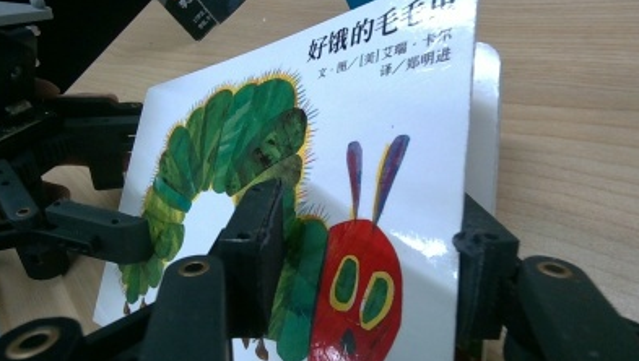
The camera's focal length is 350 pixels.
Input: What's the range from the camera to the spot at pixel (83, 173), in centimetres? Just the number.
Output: 30.9
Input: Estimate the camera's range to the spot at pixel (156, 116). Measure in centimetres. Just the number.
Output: 18.5
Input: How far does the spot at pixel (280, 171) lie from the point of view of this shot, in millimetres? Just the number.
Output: 103
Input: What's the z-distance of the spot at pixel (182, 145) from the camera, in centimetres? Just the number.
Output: 16.2
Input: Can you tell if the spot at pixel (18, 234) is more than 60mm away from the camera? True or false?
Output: True
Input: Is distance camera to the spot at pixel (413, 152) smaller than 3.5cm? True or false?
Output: False
